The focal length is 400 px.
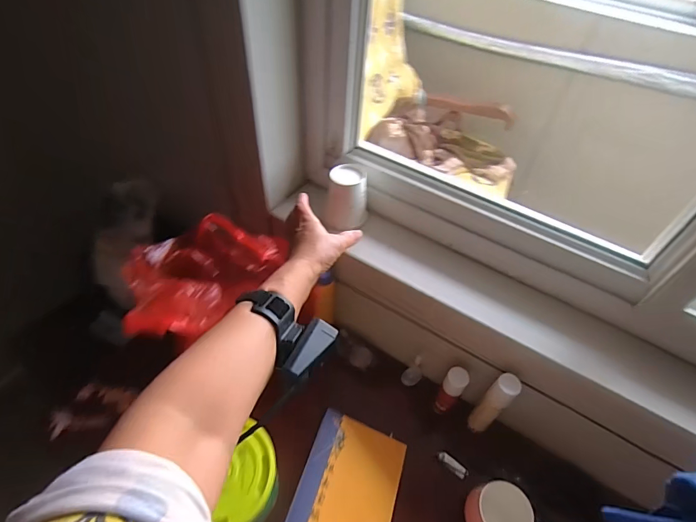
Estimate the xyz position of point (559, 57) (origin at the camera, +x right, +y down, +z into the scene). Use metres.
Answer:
(0.854, -0.819, 1.575)

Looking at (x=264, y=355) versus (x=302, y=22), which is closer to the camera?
(x=264, y=355)

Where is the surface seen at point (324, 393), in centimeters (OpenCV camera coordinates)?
(-5.4, 30.4, 90.6)

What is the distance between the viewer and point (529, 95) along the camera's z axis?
5.641 feet

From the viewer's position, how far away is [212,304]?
1.695ft

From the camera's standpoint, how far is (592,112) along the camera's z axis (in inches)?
62.59

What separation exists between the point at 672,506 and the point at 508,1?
1.95m

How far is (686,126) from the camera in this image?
54.14 inches

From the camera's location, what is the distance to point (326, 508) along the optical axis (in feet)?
1.77

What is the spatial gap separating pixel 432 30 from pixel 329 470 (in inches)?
70.44

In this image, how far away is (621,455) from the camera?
0.75m

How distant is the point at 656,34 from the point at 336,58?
4.799 ft

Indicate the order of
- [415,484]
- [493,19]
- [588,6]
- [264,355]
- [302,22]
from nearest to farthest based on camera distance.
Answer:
[264,355]
[302,22]
[415,484]
[588,6]
[493,19]

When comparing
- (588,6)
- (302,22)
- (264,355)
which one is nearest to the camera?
(264,355)

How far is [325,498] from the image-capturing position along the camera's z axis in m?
0.55

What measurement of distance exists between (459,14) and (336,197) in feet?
5.38

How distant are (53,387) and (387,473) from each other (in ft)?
3.40

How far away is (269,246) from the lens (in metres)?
0.62

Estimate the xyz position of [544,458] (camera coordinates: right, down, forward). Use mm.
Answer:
(320, 321, 637)

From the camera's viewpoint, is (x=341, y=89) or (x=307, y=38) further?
(x=341, y=89)

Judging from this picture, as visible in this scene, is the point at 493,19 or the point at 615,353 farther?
the point at 493,19

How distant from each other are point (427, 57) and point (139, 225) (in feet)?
5.04

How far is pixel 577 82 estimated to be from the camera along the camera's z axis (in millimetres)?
1583
